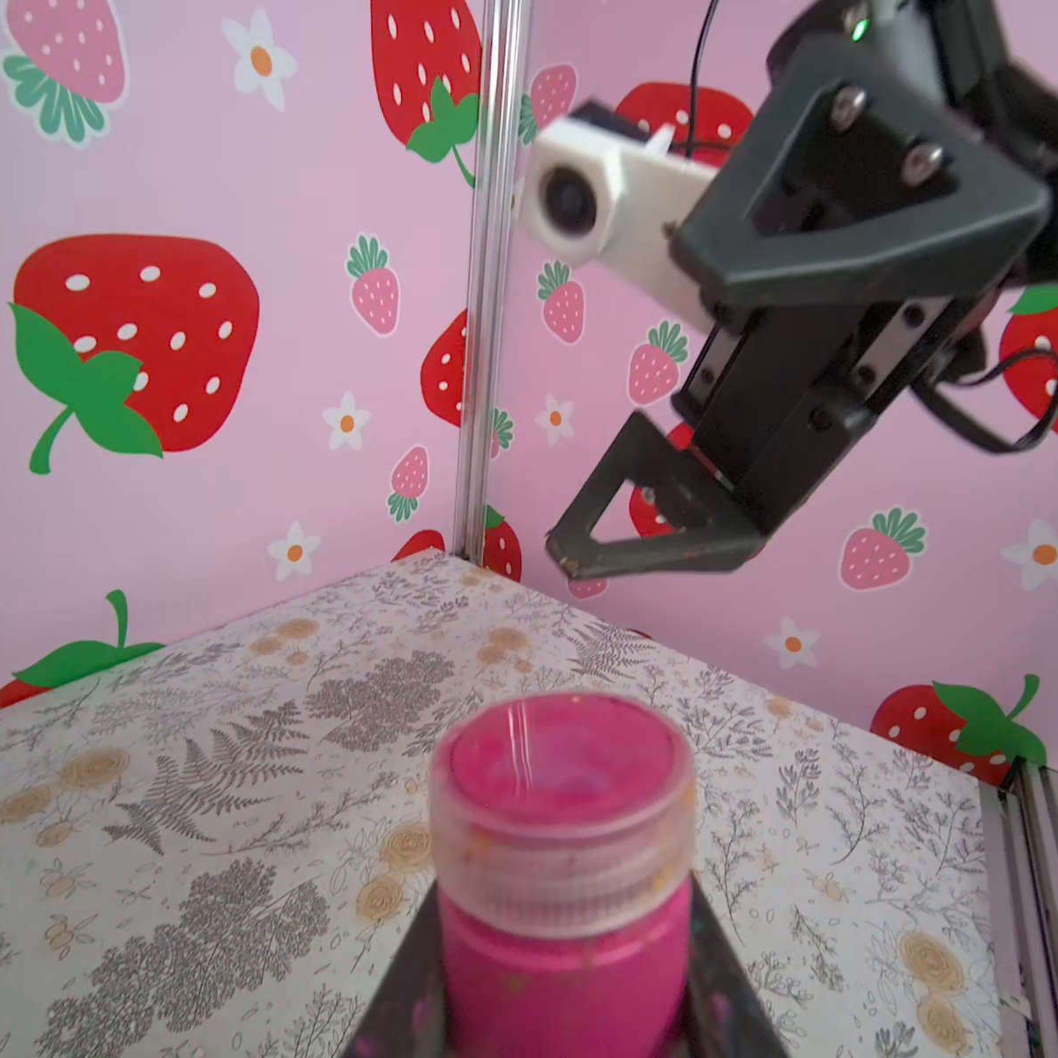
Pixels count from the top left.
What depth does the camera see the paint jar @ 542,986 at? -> That's 6.5 cm.
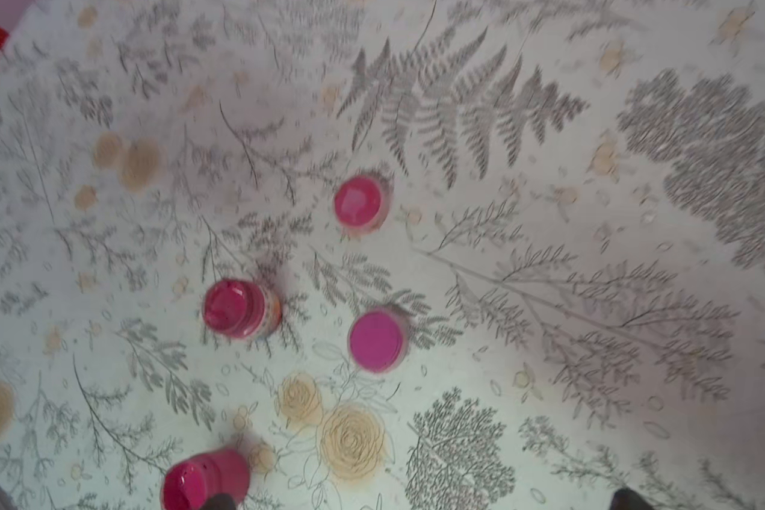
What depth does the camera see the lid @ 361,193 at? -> That's 24.4 cm.
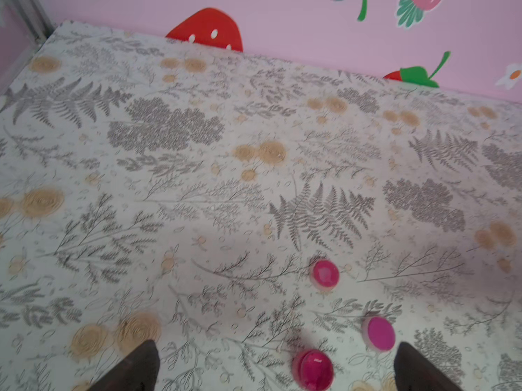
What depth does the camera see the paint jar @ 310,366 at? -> That's 20.3 cm.
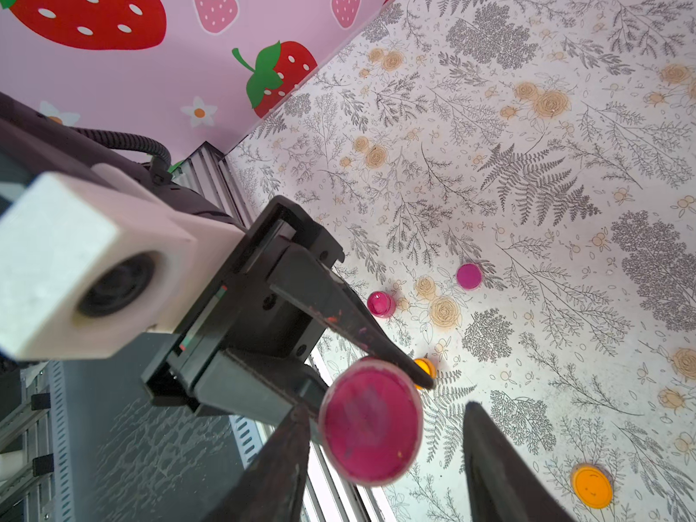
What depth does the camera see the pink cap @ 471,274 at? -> That's 37.6 cm.
